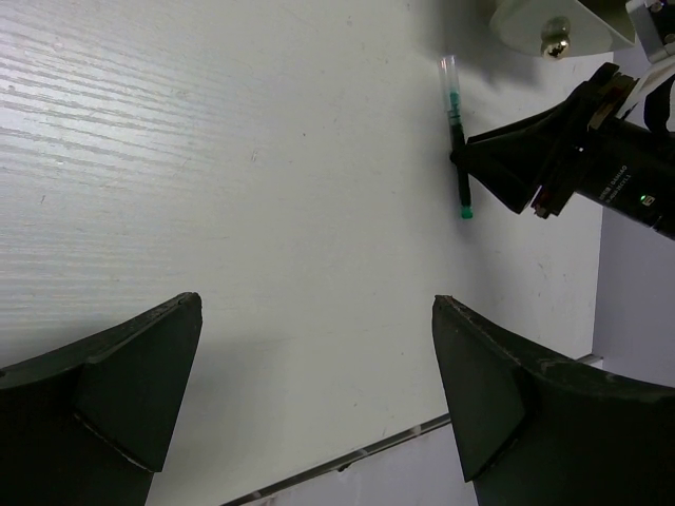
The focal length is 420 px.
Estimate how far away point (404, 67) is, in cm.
31.7
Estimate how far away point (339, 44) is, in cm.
27.2
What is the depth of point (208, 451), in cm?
22.9
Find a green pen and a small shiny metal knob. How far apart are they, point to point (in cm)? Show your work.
Green pen: pixel (448, 69), depth ~ 35.4 cm
Small shiny metal knob: pixel (556, 44), depth ~ 35.1 cm
Difference in the image plane ~ 9.4 cm
Depth difference = 35.4 - 35.1 = 0.3 cm
Distance = sqrt(difference in the image plane**2 + depth difference**2) = sqrt(9.4**2 + 0.3**2) = 9.4 cm
